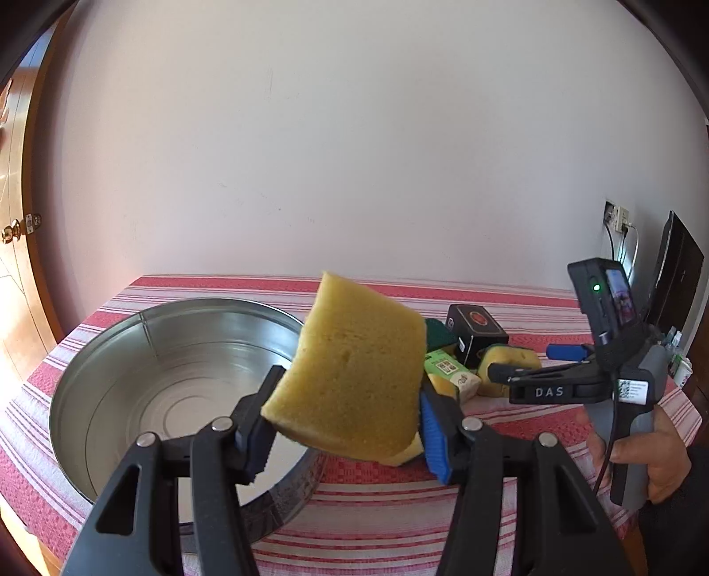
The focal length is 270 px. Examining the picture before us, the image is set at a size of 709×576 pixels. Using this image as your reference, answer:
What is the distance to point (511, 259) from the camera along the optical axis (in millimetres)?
557

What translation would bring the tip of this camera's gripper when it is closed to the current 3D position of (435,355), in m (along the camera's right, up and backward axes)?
(0.098, -0.024, -0.152)

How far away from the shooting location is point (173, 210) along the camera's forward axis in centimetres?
47.0

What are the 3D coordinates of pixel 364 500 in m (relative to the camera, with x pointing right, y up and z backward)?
(0.014, -0.142, -0.157)

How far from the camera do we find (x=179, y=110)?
371 millimetres

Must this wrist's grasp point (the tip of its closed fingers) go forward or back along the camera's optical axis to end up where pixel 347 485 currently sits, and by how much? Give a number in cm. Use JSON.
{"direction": "forward", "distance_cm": 3.7}

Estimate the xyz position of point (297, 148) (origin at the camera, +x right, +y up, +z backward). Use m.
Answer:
(-0.090, 0.284, -0.439)

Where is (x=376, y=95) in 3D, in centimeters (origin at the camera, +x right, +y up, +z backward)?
(5.6, 38.5, -39.4)

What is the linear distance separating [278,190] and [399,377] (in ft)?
1.558

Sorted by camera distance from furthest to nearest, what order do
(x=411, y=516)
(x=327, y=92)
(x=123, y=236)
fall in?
(x=123, y=236) → (x=327, y=92) → (x=411, y=516)

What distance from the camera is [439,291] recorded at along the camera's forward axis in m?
0.517

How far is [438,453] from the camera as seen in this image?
0.217 feet

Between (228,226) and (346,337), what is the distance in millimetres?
501

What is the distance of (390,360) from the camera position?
91mm

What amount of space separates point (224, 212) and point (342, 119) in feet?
0.955

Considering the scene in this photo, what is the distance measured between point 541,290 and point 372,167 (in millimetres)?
519

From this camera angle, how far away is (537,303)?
1.620 feet

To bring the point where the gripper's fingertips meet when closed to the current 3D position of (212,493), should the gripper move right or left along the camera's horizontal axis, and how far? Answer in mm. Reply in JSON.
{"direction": "left", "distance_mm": 29}

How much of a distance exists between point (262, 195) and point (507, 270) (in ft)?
1.872

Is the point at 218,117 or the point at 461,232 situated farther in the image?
the point at 461,232

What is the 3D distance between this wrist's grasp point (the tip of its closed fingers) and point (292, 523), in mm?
120

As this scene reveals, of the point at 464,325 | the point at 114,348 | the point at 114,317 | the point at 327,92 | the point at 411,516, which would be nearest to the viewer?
the point at 411,516

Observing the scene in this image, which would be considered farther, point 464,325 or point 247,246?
point 247,246

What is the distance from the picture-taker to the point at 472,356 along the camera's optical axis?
0.293 meters

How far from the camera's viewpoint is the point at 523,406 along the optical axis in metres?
0.236

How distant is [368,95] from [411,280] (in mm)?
388

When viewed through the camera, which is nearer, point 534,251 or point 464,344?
point 464,344
